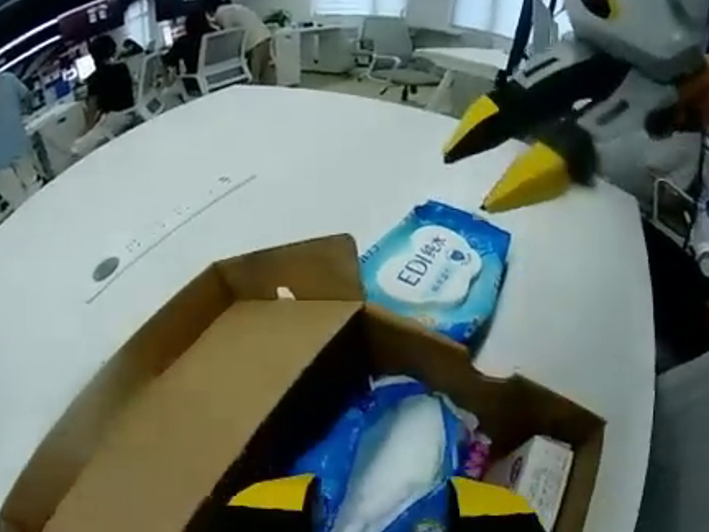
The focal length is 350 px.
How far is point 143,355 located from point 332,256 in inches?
6.62

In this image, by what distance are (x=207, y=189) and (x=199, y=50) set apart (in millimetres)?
2447

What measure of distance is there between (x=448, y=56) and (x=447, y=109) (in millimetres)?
391

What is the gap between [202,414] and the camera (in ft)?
0.532

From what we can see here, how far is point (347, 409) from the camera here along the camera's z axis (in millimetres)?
177

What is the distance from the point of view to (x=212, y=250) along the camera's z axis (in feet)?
1.186

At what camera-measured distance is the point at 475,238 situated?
0.332 metres

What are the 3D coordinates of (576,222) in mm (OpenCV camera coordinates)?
(319, -75, 427)

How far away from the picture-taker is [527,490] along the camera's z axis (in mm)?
131

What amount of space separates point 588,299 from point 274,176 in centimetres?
43.4

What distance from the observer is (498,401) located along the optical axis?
165 millimetres

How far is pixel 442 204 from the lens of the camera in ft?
1.162

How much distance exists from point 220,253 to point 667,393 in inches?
19.48

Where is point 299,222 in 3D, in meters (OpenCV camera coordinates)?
(-0.063, -0.051, 0.394)

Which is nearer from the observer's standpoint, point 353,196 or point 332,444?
point 332,444

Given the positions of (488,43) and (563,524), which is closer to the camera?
(563,524)

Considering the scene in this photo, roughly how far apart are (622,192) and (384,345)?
0.661 m

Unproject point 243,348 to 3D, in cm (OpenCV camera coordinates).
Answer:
(-7.0, 5.0, 20.5)

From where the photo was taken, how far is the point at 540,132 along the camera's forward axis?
5.92 inches

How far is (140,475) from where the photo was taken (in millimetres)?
138

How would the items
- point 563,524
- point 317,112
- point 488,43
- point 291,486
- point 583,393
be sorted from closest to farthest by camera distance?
1. point 291,486
2. point 563,524
3. point 583,393
4. point 317,112
5. point 488,43

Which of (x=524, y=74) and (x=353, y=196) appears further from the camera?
(x=353, y=196)

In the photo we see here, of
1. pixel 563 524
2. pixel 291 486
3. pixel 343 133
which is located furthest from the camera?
pixel 343 133
